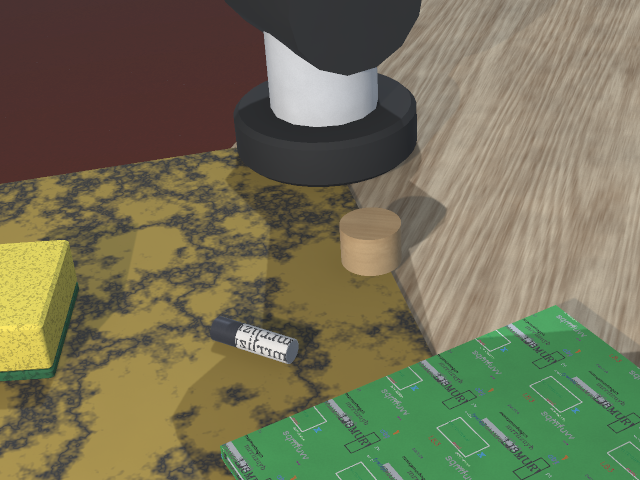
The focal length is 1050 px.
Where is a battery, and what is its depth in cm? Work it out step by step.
Position in the image: (254, 339)
Endpoints: (211, 326), (296, 352)
Span in the image = √((296 - 211)² + (352 - 326)²) = 89 px
Actual span ≈ 5.2 cm
Distance from the camera = focal length × actual span / span in the image = 1050 × 5.2 / 89 = 61.3 cm
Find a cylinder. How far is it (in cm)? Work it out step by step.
Position in the image: (370, 241)
Endpoints: (340, 243), (401, 240)
Span in the image = √((401 - 340)² + (243 - 240)²) = 61 px
Actual span ≈ 3.7 cm
Distance from the camera = focal length × actual span / span in the image = 1050 × 3.7 / 61 = 63.7 cm
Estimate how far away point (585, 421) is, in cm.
51.1
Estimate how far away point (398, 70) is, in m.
0.906
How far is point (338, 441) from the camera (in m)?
0.510
